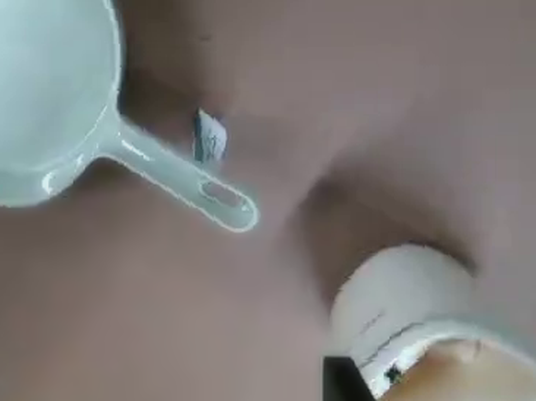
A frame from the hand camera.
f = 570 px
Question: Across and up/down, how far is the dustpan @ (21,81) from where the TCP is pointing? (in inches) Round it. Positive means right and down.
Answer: -5, -3

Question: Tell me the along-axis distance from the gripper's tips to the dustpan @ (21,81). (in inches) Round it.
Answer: 13

